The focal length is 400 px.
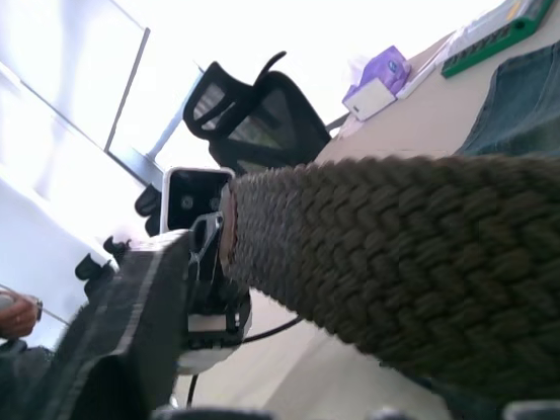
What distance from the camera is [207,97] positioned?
1177 millimetres

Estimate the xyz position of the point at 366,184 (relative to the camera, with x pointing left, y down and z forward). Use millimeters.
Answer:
(-17, -5, 79)

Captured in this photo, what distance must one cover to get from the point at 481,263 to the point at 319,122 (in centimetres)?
98.7

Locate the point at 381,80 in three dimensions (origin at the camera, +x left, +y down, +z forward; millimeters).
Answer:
(-182, -233, 714)

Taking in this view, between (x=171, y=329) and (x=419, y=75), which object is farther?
(x=419, y=75)

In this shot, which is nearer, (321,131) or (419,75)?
(419,75)

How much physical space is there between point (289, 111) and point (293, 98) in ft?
0.173

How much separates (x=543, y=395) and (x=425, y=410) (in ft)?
0.688

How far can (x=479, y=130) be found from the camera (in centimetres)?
41.0

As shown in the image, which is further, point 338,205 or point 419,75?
point 419,75

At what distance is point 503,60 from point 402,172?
0.523 meters

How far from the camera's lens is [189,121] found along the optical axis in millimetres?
1256

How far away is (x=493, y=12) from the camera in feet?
1.905

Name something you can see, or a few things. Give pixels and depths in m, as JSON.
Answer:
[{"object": "braid", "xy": [431, 239], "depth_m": 0.067}]

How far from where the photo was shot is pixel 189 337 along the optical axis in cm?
19.7

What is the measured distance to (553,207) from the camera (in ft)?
0.196

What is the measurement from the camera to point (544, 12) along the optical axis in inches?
19.26

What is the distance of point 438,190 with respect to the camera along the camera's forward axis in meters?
0.068
